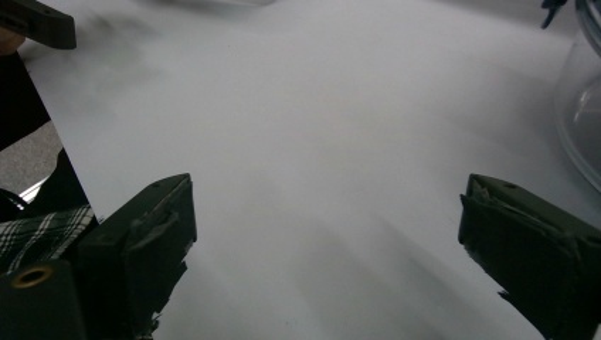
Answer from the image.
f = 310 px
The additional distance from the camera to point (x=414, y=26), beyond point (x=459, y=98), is 41mm.
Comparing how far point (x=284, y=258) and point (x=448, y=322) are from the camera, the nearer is point (x=448, y=322).
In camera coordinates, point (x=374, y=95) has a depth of 179mm.
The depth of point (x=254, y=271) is 134mm.
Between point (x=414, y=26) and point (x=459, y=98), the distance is 72mm.
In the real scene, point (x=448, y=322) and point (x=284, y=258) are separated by 67mm, point to point.
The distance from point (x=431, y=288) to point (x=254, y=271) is 72mm.
